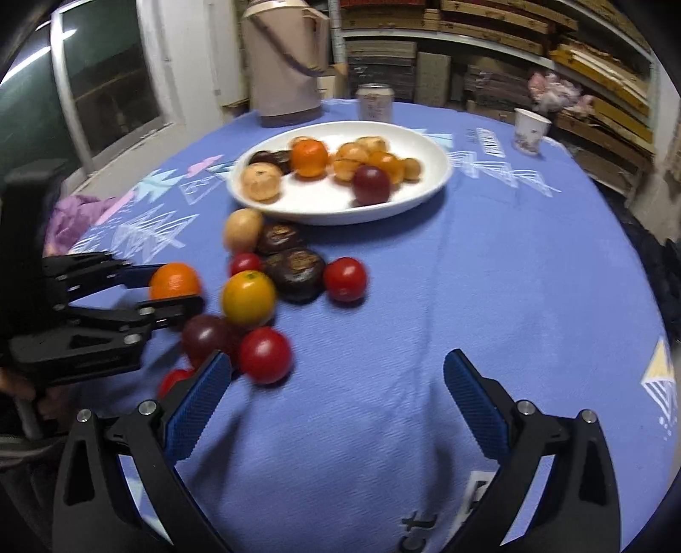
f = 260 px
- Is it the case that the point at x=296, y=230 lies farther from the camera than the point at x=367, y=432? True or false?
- true
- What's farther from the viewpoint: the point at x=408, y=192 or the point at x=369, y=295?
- the point at x=408, y=192
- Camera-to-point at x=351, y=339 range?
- about 16.2 cm
